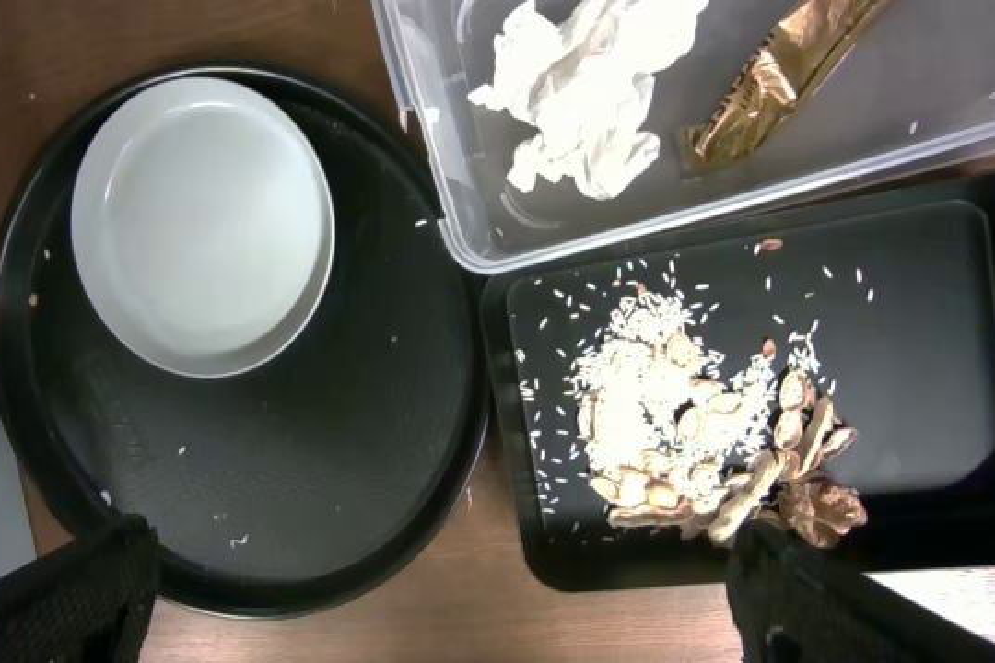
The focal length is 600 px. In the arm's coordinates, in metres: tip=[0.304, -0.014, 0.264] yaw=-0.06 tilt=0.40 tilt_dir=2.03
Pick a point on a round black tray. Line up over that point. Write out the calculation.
Round black tray: at (330, 441)
Going straight down, the gripper lands at: (533, 352)
Error right in the picture ≈ -0.131 m
Error up in the picture ≈ -0.064 m
Picture right, in the arm's axes = (cos(yaw), sin(yaw)) = (cos(-0.06), sin(-0.06)) = (0.998, -0.060)
Picture up, in the arm's axes = (-sin(yaw), cos(yaw)) = (0.060, 0.998)
Move = error right × picture right + error up × picture up = -0.131 × (0.998, -0.060) + (-0.064) × (0.060, 0.998) = (-0.135, -0.056) m
Target = tip + move = (0.304, -0.014) + (-0.135, -0.056) = (0.169, -0.070) m
Length of the move = √((-0.135)² + (-0.056)²) = 0.146 m
Already lined up (within 0.02 m)? 0.146 ≥ 0.02, so no
